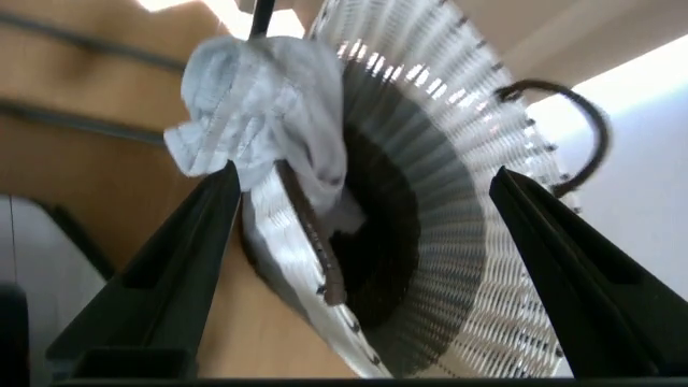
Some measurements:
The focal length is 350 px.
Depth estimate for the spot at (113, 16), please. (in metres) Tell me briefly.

I'd say 0.605 meters.

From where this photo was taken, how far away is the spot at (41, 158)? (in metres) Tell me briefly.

Somewhere near 0.566 meters.

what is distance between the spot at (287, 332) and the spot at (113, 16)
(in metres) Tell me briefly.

0.677 meters

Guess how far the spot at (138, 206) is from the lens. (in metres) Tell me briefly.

Maybe 0.618 meters.

